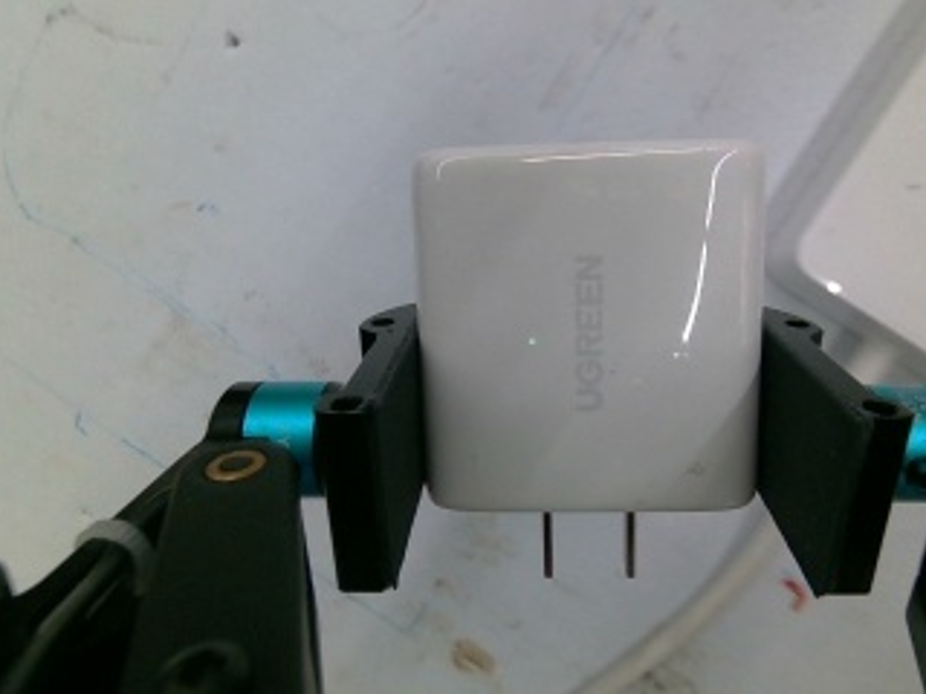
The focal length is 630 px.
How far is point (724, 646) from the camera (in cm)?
21.2
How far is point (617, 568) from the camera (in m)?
0.214
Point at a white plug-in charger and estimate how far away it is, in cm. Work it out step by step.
Location: (588, 241)
Edge pixels: (588, 146), (588, 510)
Size in pixels = 510 - 146 = 364 px
Physical size ≈ 5.1 cm
Distance from the camera = focal length · physical size / size in pixels = 630 · 5.1 / 364 = 8.8 cm
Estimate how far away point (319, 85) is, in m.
0.215
